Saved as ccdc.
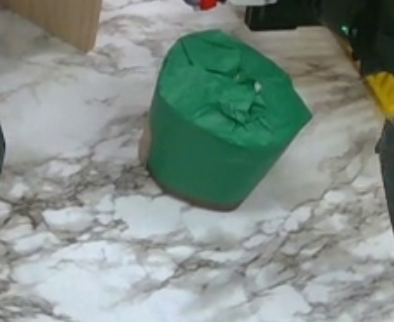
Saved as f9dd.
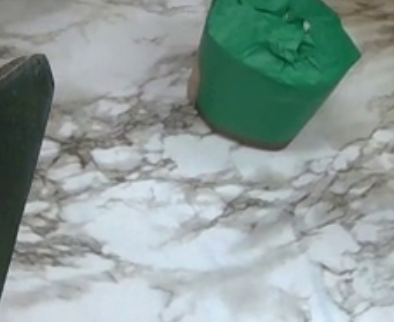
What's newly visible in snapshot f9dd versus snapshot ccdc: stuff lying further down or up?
down
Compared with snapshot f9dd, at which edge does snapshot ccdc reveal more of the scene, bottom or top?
top
